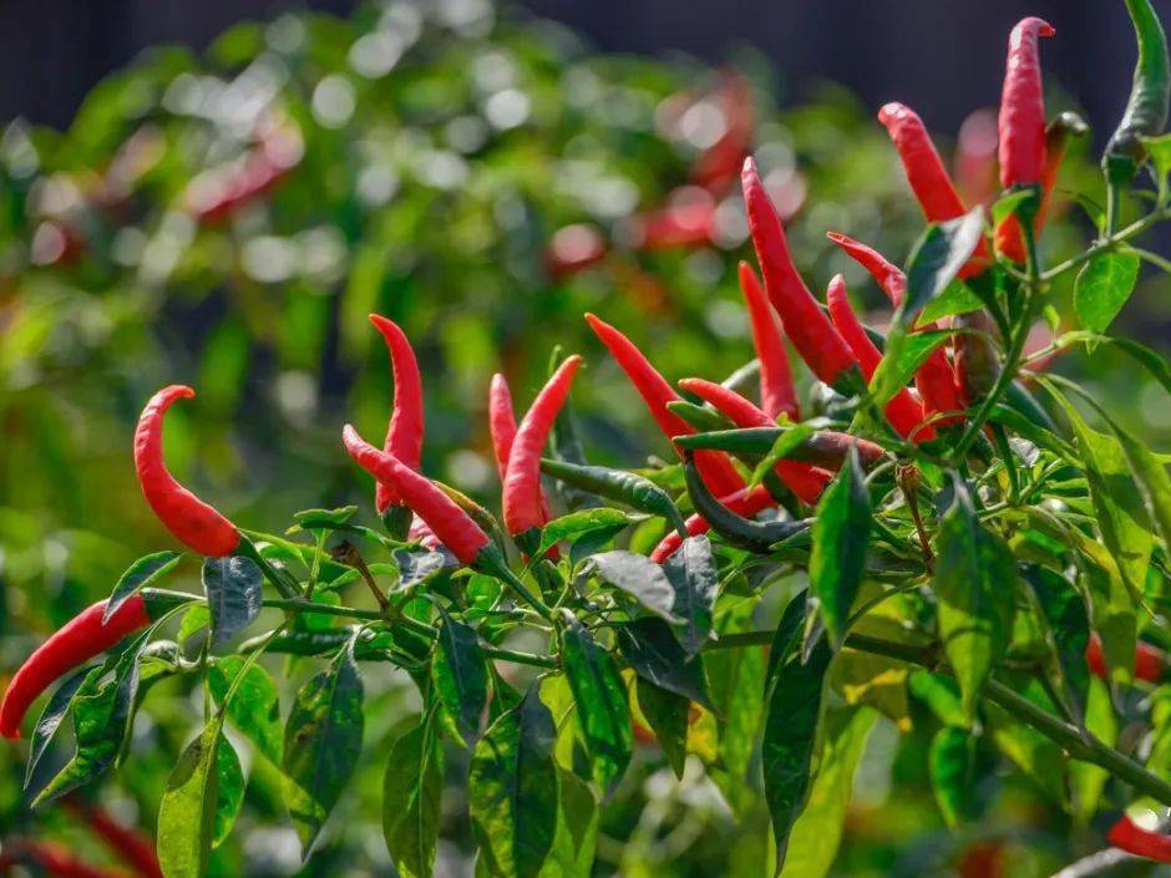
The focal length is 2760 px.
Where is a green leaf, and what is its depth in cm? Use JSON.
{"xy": [972, 594], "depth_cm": 68.8}
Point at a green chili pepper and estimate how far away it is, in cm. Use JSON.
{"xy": [618, 488], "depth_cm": 76.1}
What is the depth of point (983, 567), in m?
0.691
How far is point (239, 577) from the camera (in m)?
0.724
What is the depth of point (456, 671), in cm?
71.8
